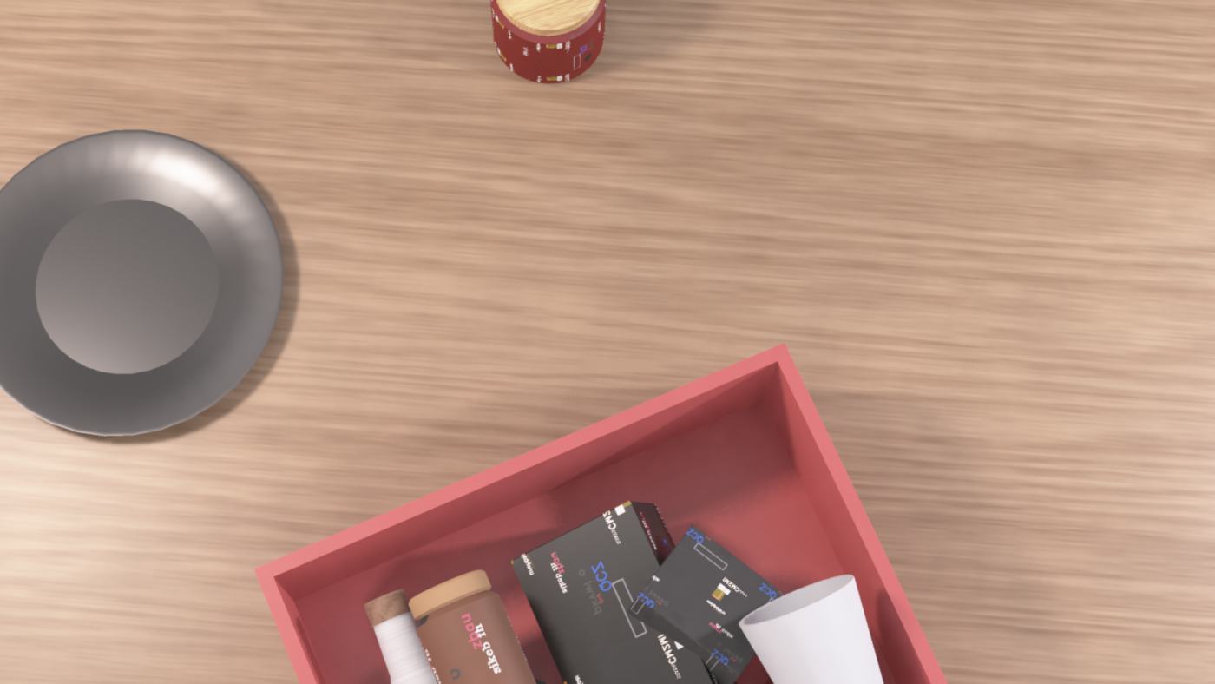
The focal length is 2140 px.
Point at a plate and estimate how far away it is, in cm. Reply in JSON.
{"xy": [133, 282], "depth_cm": 163.2}
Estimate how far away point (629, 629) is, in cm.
149.1
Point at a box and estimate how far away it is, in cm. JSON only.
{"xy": [705, 602], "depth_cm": 147.9}
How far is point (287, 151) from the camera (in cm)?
166.6
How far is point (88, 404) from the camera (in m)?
1.597
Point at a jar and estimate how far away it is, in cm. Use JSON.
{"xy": [469, 634], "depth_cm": 144.2}
